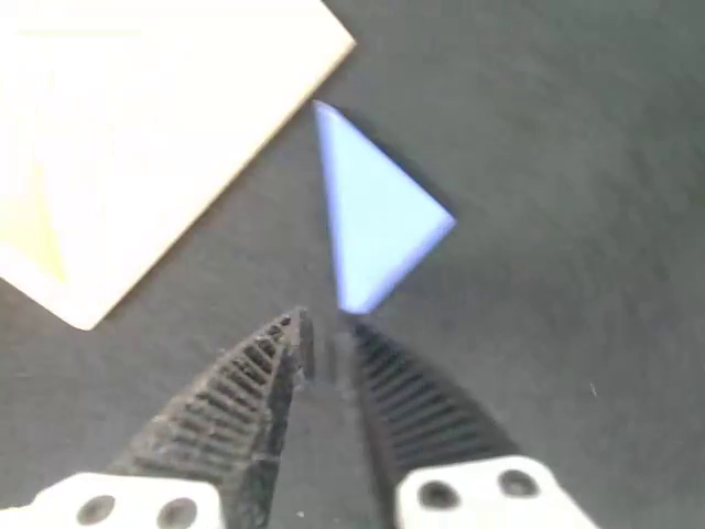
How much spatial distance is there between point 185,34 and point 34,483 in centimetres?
17.5

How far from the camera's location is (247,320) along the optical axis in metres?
0.170

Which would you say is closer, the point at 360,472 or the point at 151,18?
the point at 151,18

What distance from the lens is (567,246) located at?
0.165m

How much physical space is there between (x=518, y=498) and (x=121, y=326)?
139mm

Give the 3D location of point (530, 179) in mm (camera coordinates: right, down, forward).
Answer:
(57, -24, 156)

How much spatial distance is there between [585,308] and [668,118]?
65mm

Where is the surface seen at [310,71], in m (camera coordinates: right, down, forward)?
(-0.010, -0.052, 0.141)

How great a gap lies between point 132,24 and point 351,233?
8.4 cm

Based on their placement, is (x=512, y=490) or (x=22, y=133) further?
(x=22, y=133)

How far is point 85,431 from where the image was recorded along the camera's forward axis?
18.4 cm

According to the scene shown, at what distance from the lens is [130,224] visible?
0.155 metres

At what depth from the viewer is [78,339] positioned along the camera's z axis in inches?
6.70

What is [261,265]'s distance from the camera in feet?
0.533

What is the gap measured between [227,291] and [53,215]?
0.056 m

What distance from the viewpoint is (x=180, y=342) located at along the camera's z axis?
17.2cm

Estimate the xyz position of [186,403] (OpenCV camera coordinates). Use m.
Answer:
(-0.030, 0.027, 0.094)

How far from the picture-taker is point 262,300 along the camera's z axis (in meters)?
0.167

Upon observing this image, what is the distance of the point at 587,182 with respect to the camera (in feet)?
0.516

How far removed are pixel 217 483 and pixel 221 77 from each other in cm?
10.7

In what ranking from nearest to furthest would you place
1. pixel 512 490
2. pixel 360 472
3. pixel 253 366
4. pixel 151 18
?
pixel 512 490, pixel 253 366, pixel 151 18, pixel 360 472

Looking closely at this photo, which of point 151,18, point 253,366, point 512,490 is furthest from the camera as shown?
point 151,18

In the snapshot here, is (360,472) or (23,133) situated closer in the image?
(23,133)
